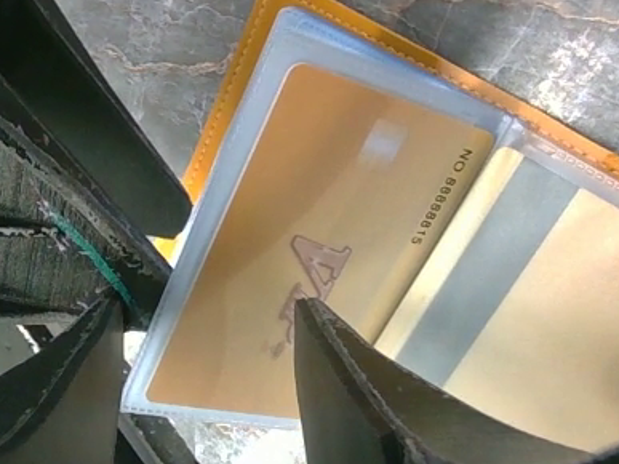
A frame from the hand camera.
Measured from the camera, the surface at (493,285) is 16.5 cm away.
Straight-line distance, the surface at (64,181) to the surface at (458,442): 8.6 cm.
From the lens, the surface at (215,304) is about 14.7 cm away.
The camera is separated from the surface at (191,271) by 14.3 cm.
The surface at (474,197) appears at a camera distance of 16.6 cm.
